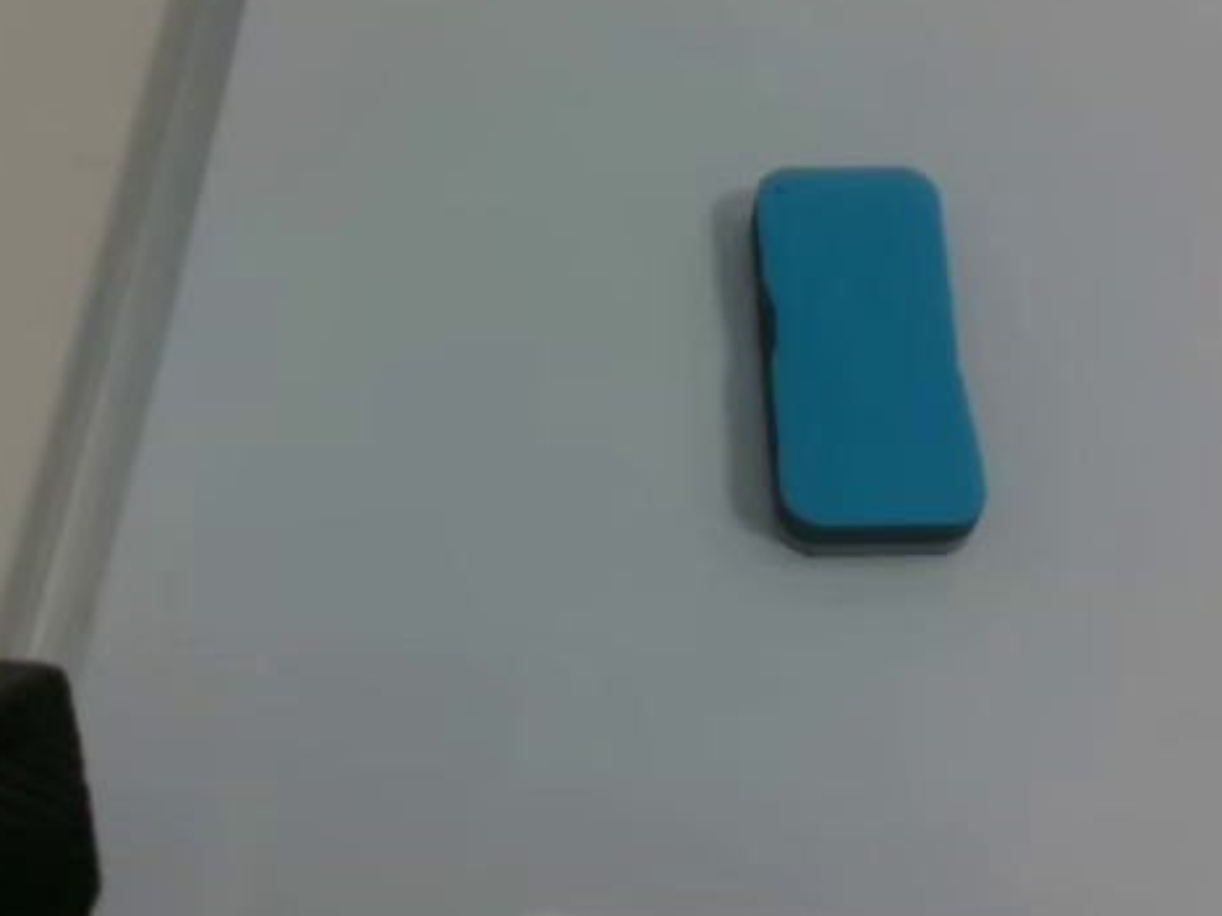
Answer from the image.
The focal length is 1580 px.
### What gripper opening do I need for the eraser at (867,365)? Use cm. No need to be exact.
around 4 centimeters

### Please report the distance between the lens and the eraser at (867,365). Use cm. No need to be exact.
around 35 centimeters

